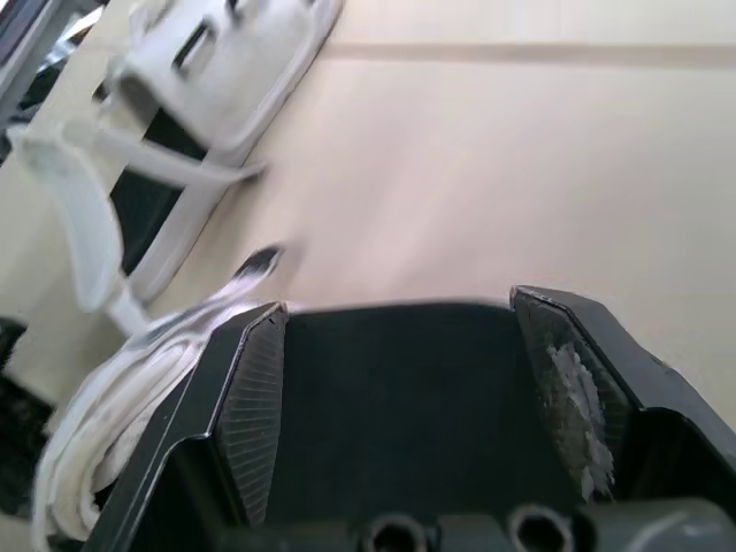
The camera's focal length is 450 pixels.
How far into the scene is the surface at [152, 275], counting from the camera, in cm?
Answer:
Estimated at 26.0 cm.
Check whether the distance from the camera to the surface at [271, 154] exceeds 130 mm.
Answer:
yes
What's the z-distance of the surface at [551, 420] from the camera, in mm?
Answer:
I'd estimate 79 mm.
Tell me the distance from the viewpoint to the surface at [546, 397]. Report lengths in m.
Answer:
Its depth is about 0.082 m.
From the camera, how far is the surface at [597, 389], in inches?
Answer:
The camera is 2.6 in from the surface at [597, 389].
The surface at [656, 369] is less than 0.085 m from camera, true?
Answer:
yes
